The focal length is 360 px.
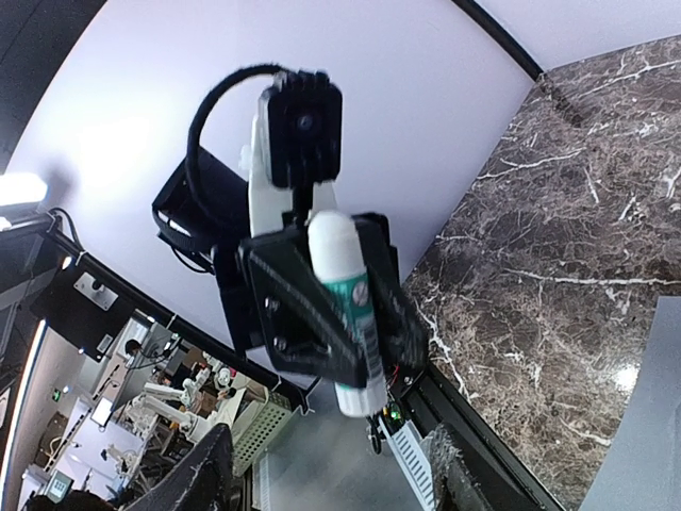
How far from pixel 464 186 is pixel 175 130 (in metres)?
0.648

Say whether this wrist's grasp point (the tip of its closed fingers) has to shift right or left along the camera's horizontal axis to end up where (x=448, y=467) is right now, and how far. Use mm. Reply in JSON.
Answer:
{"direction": "right", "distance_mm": 28}

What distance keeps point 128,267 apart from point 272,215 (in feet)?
2.185

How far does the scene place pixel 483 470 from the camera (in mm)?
66

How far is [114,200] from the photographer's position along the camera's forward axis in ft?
2.224

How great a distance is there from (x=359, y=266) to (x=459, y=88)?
78.0 cm

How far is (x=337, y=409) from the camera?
26.52 inches

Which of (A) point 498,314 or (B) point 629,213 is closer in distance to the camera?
(B) point 629,213

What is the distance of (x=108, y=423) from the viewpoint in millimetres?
3007

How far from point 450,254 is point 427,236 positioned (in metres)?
0.136

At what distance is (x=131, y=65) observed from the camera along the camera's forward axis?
62.2 centimetres

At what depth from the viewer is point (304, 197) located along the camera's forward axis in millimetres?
184

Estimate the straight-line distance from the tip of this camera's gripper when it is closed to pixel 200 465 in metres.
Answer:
0.039

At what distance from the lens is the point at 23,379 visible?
3.816 meters

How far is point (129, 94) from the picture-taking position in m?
0.636

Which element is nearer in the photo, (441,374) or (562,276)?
(562,276)

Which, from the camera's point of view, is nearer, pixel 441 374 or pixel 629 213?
pixel 629 213

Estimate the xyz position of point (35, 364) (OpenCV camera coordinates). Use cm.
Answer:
(-424.2, 155.5, 389.4)

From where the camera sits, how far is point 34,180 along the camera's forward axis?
0.570 metres

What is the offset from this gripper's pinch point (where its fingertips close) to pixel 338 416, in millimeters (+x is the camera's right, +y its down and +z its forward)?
(15, 254, 558)

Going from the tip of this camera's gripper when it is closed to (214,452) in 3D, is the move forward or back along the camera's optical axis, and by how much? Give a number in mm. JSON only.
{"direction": "back", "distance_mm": 17}

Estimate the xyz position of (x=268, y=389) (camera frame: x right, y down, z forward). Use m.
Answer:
(-0.147, 0.313, 0.816)

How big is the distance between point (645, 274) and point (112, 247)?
35.68 inches

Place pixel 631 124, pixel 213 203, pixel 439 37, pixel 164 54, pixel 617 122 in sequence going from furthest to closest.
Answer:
pixel 439 37, pixel 164 54, pixel 617 122, pixel 631 124, pixel 213 203

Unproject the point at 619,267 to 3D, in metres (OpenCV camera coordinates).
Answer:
(0.326, 0.013, 0.323)

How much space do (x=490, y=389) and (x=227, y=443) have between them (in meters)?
0.406

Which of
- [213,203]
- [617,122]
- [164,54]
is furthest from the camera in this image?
[164,54]
